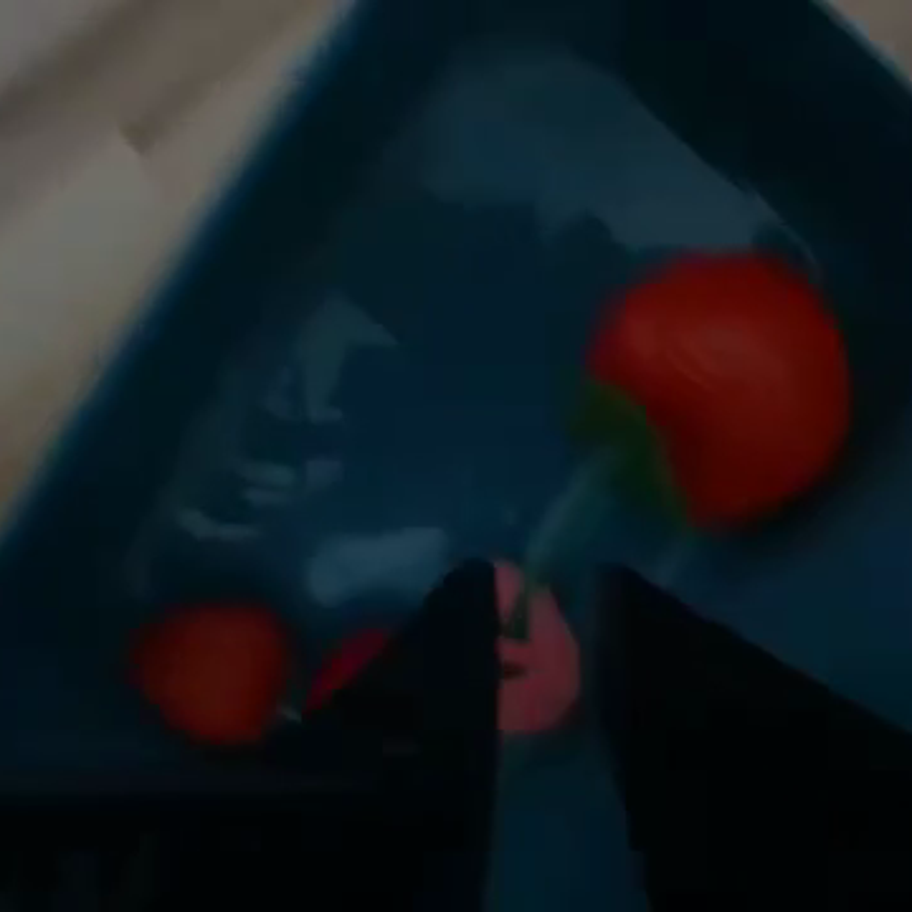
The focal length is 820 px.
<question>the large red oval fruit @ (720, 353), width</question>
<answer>1.1 inches</answer>
